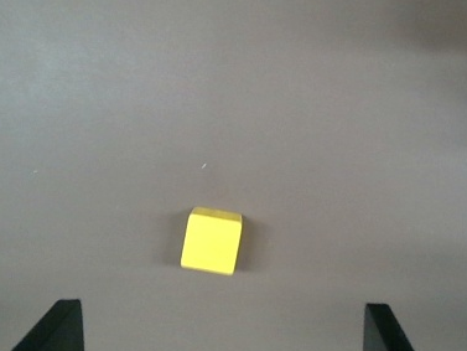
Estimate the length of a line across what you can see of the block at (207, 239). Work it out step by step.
Physical size ≈ 5.0 cm
Edge pixels: (185, 236), (238, 245)
Size in the image = √((238 - 185)² + (245 - 236)²) = 54 px
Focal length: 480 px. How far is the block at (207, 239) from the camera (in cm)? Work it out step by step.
Distance from the camera = focal length · physical size / size in the image = 480 · 5.0 / 54 = 44.4 cm
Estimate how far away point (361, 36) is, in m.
0.489
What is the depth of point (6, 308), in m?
0.492
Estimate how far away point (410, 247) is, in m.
0.492
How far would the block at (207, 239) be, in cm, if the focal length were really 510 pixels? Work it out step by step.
Distance from the camera = focal length · physical size / size in the image = 510 · 5.0 / 54 = 47.2 cm
